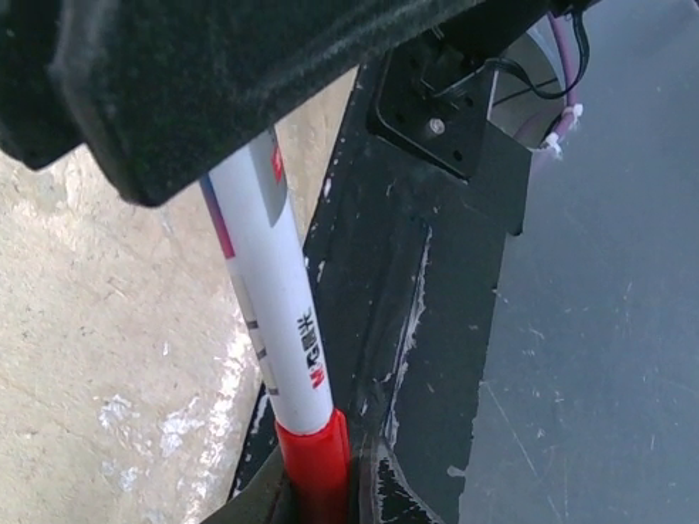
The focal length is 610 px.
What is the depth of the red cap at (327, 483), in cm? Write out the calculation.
Actual size ≈ 1.0 cm
Opposite edges: (294, 492), (347, 479)
Size in pixels = sqrt((347 - 294)^2 + (492 - 479)^2) = 55 px
Depth = focal length * actual size / size in pixels = 610 * 1.0 / 55 = 11.1 cm
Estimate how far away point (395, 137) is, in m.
0.323
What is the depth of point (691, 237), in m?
0.473
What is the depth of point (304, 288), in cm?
8.3
